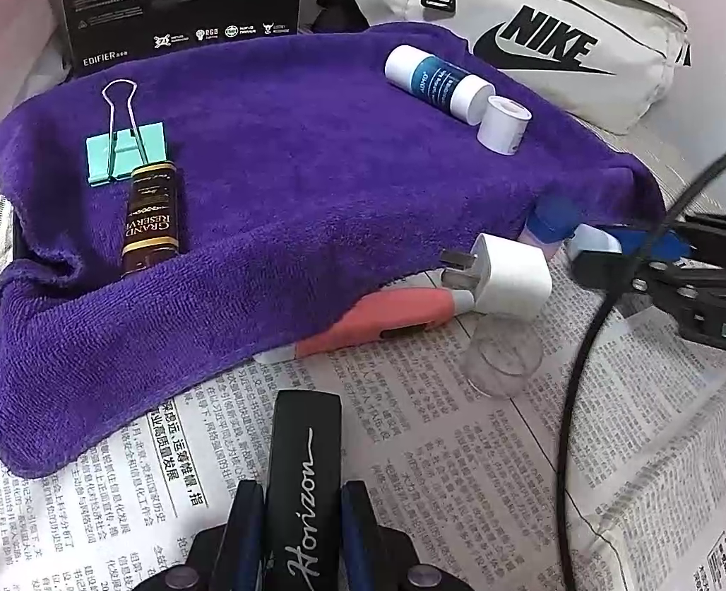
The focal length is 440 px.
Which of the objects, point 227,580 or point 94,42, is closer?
point 227,580

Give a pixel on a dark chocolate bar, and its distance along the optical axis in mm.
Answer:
(151, 219), 162 mm

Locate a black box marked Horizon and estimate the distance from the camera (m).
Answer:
[302, 495], 0.104 m

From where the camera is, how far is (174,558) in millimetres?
97

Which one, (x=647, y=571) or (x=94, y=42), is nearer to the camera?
(x=647, y=571)

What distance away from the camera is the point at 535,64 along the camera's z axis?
0.35 meters

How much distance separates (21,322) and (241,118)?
0.620ft

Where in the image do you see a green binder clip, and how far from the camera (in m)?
[126, 158], 0.190 m

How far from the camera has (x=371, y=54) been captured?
30.9 centimetres

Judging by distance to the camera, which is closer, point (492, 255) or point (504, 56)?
point (492, 255)

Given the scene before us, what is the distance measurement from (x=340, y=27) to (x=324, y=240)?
38.4cm

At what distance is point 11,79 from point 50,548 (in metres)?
0.34

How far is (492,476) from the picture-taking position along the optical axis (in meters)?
0.13

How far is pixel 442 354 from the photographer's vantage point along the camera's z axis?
161 millimetres

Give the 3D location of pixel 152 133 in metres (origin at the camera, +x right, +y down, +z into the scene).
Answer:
(-0.102, -0.088, 0.194)

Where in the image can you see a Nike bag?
(518, 27)

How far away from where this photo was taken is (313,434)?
119mm

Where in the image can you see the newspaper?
(448,459)

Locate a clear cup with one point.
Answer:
(505,359)

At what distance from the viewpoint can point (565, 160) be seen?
27.6 cm

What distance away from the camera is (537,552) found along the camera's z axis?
0.11 m

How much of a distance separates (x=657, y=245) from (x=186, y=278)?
22.2 cm

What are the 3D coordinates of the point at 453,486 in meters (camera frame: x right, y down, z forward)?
(0.031, 0.059, 0.127)
